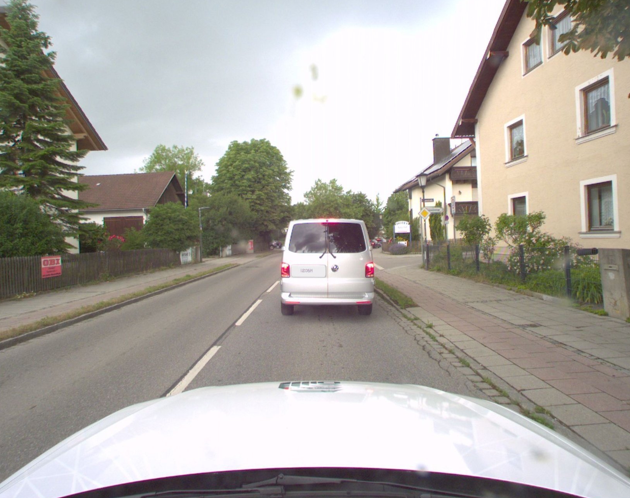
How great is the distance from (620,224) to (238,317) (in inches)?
401

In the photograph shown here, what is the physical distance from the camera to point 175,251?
69.7 ft

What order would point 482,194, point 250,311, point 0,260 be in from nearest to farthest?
point 250,311, point 0,260, point 482,194

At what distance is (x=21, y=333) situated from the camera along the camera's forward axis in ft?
19.5

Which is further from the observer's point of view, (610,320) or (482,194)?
(482,194)

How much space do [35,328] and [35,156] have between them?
8.29 metres

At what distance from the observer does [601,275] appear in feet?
21.6

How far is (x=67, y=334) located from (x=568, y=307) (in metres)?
9.08

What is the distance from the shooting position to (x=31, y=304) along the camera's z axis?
29.5 feet

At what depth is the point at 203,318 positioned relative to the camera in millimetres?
7435

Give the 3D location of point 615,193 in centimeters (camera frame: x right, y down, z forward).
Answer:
(801, -148, 1028)

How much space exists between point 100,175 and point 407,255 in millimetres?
33123

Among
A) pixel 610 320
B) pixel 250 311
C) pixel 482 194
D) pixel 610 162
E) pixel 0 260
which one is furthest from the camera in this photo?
pixel 482 194

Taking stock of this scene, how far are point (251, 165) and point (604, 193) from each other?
1534 inches

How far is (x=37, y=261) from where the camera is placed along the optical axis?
34.2 feet

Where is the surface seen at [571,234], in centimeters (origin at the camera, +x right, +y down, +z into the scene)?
(794, -46, 1198)

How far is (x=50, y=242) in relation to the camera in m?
11.3

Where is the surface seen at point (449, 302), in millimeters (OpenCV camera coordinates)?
(3021, 1191, 8637)

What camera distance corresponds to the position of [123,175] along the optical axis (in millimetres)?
39725

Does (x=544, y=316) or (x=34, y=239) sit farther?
(x=34, y=239)

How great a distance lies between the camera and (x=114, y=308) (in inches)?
340

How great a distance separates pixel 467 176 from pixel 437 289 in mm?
26606

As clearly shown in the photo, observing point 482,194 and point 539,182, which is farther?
point 482,194
